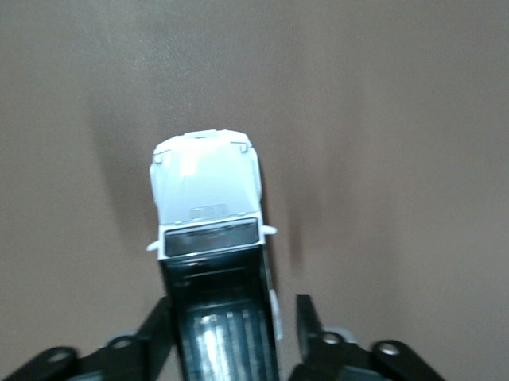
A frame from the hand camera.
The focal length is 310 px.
Point (179, 219) has a depth from the camera of 14 cm.
In this image, the depth of the jeep near (205, 186) is roughly 14 cm.
distance from point (480, 332) to the jeep near (205, 186) is roughly 20 cm
The camera sees point (63, 314) at a depth of 17 cm.
The distance from the camera to point (153, 29) is 16 cm.
